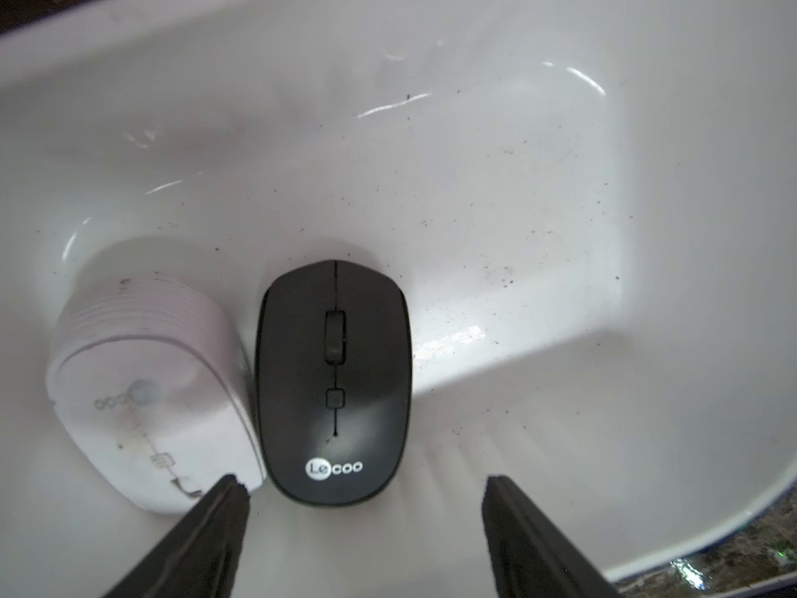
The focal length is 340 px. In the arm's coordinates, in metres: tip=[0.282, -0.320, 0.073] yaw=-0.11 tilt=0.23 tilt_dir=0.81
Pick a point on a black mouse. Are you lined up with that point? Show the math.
Black mouse: pixel (334, 357)
Going straight down, the gripper lands at: (355, 433)
Offset right in the image ~ -0.007 m
Offset up in the image ~ 0.025 m
Image right, in the arm's axes = (cos(yaw), sin(yaw)) = (cos(-0.11), sin(-0.11)) = (0.994, -0.110)
Image up, in the arm's axes = (-sin(yaw), cos(yaw)) = (0.110, 0.994)
Move = offset right * image right + offset up * image up = -0.007 * (0.994, -0.110) + 0.025 * (0.110, 0.994) = (-0.004, 0.026) m
Goal = tip + move = (0.282, -0.320) + (-0.004, 0.026) = (0.278, -0.294) m
Length of the move = sqrt((-0.004)**2 + 0.026**2) = 0.026 m
Lined up (within 0.02 m)? 0.026 >= 0.02, so no
